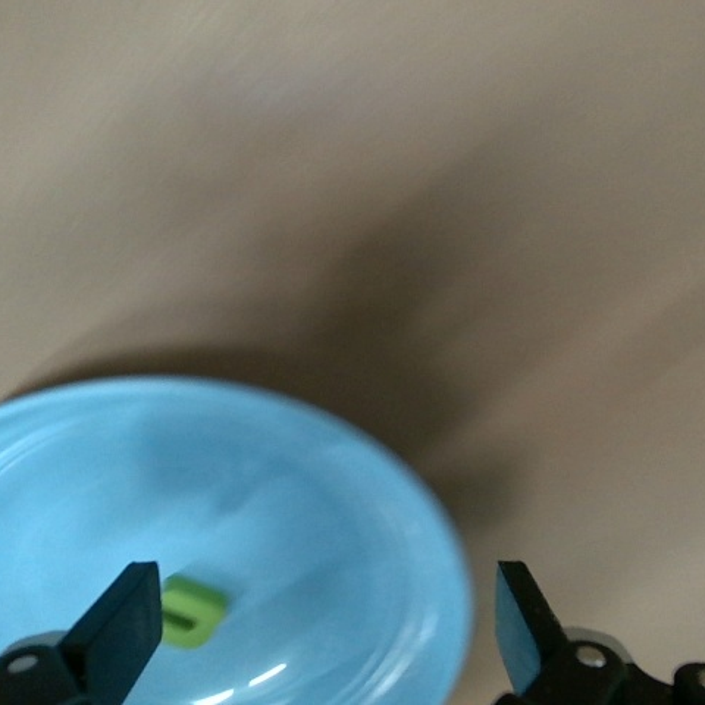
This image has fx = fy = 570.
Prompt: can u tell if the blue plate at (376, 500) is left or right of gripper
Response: Right

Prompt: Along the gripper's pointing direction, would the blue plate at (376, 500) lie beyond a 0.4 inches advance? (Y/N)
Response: Y

